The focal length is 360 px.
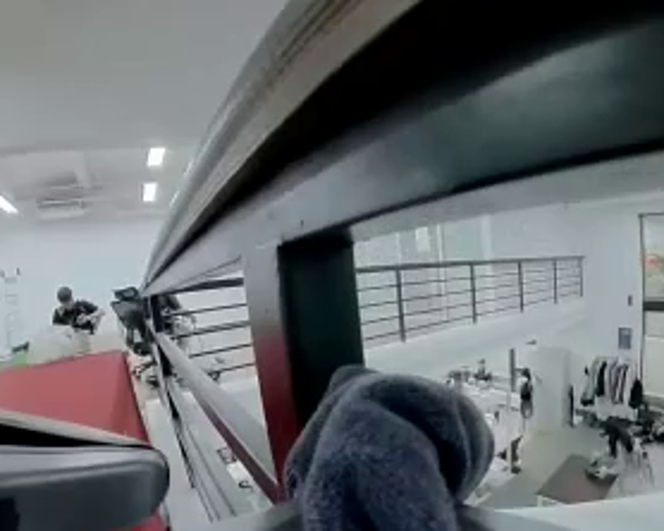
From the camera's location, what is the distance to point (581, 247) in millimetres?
6505

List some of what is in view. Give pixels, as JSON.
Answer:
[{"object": "black upright post", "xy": [323, 319]}, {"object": "cloth", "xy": [388, 501]}]

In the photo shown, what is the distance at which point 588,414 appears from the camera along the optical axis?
6055 mm

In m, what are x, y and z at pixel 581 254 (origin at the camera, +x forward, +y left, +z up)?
(6.504, -5.147, 0.383)

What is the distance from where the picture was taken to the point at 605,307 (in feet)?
19.980

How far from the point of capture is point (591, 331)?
629.7 centimetres

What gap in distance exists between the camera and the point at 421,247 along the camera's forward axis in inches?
250.37

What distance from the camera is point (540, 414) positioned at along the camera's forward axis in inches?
265.49

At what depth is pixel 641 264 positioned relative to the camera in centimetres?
555.6

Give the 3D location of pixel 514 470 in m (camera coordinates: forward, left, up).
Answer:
(5.068, -3.117, -3.485)

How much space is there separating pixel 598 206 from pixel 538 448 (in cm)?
505.9

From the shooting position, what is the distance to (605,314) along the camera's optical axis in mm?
6080
